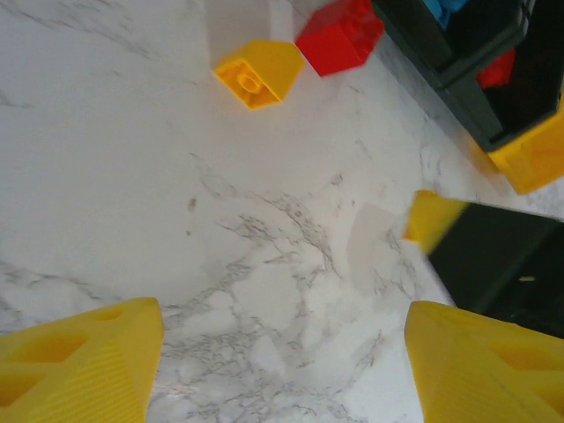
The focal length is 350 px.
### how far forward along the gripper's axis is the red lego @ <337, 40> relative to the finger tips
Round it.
16 centimeters.

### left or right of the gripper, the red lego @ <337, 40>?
Right.

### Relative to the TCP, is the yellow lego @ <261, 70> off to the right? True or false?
False.

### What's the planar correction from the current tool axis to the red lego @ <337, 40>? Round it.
Right 3 centimeters; up 6 centimeters.

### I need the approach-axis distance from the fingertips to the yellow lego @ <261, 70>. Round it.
12 centimeters.

